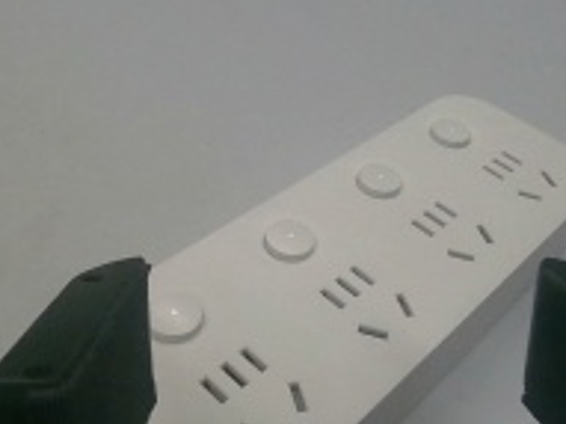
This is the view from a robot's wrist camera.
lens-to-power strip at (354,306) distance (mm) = 169
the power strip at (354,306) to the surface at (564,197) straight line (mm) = 95
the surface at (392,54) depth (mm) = 337
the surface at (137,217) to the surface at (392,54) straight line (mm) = 175
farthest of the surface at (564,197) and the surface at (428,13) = surface at (428,13)
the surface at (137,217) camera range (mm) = 226
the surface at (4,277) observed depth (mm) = 199
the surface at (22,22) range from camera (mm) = 312
